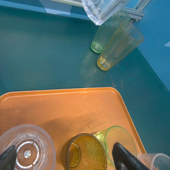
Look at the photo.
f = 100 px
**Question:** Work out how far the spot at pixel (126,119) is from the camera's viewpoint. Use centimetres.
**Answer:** Close to 34 centimetres.

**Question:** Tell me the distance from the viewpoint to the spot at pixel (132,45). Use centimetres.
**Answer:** The spot at pixel (132,45) sits about 33 centimetres away.

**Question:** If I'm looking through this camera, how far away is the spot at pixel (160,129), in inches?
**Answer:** Around 16 inches.

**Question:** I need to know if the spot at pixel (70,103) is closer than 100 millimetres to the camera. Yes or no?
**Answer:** no

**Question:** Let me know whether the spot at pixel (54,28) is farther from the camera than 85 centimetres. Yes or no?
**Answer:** no

